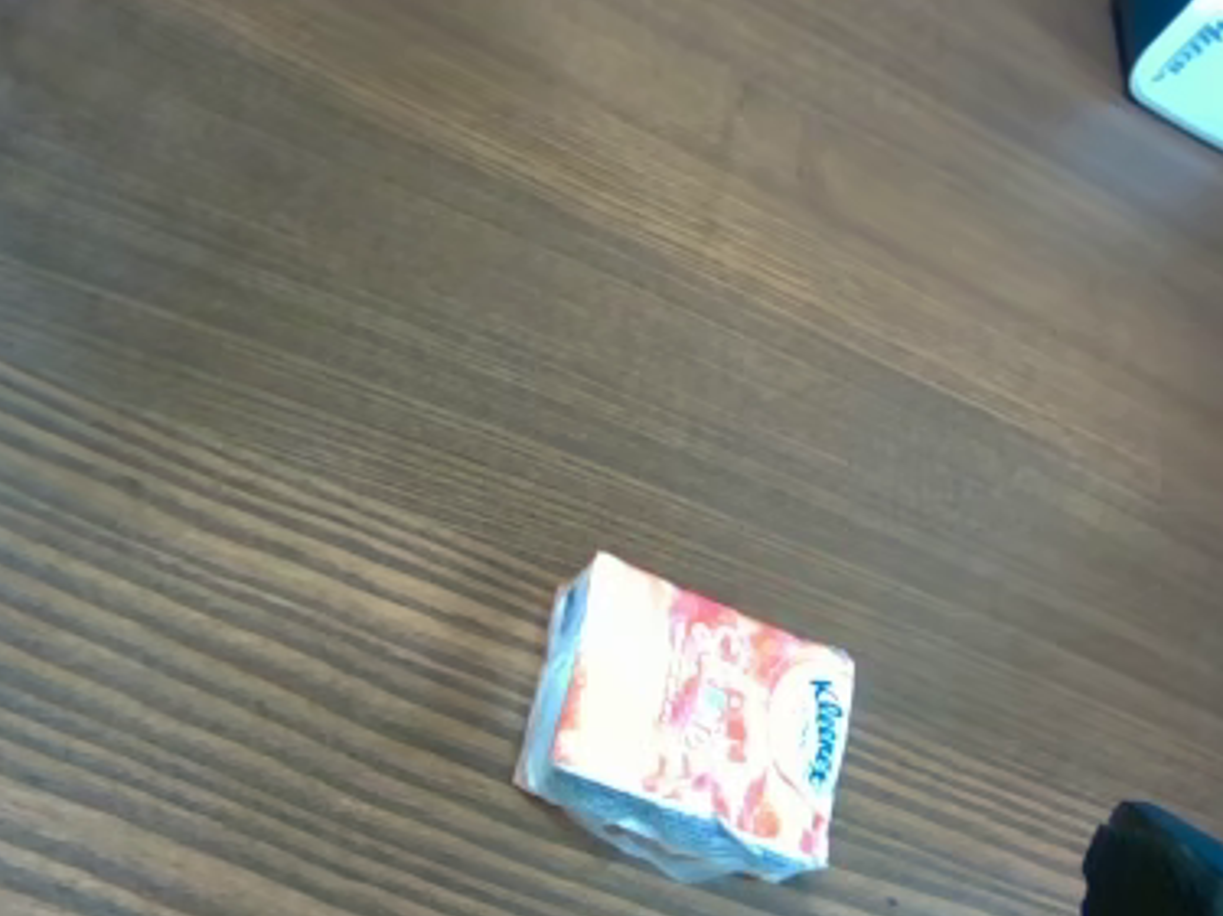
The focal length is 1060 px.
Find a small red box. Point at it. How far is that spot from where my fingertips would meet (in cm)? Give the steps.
Where the fingertips would meet: pixel (527, 869), depth ≈ 9.5 cm
Small red box: pixel (696, 725), depth ≈ 23.8 cm
Ahead = object depth − fingertip depth = 23.8 − 9.5 = 14.3 cm
Right of the fingertips ≈ 3.6 cm
Down from the fingertips ≈ 1.8 cm
Straight-line distance = √(ahead² + right² + down²) = √(14.3² + 3.6² + 1.8²) = 14.9 cm
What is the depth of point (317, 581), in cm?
25.0
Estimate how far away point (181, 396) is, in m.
0.256
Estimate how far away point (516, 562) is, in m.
0.272
